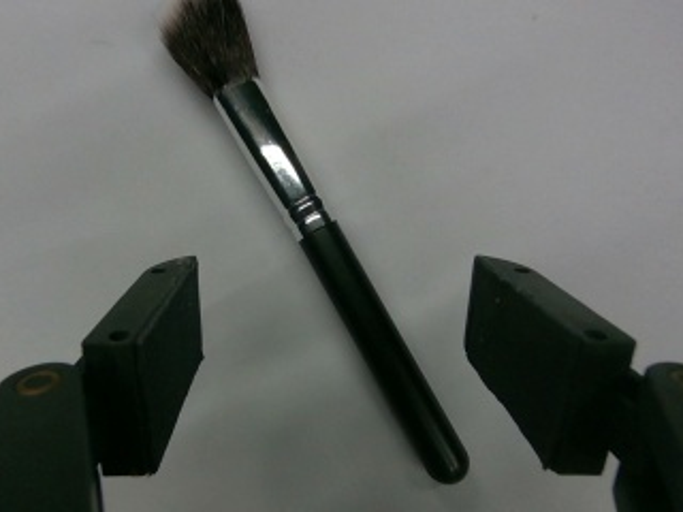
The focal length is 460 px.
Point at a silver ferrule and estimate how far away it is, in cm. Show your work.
Pixel: (240, 101)
Edges: (233, 85), (309, 231)
Span in the image = sqrt((309 - 233)**2 + (231 - 85)**2) = 165 px
Physical span ~ 4.6 cm
Depth = focal length * physical span / span in the image = 460 * 4.6 / 165 = 12.8 cm
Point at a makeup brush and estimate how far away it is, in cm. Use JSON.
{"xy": [203, 30], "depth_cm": 13.0}
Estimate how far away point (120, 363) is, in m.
0.07
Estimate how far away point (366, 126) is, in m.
0.13
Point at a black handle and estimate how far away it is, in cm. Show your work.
Pixel: (417, 410)
Edges: (317, 232), (458, 481)
Span in the image = sqrt((458 - 317)**2 + (481 - 232)**2) = 286 px
Physical span ~ 7.6 cm
Depth = focal length * physical span / span in the image = 460 * 7.6 / 286 = 12.2 cm
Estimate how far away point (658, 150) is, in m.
0.13
